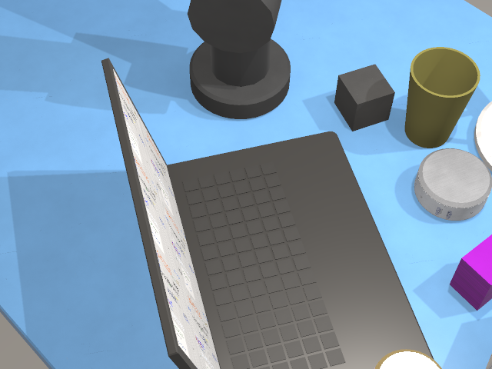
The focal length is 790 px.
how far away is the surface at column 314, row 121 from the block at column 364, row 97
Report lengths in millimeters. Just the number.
76
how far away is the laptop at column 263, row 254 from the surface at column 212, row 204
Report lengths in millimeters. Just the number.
88
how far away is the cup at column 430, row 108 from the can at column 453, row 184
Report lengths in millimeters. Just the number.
91
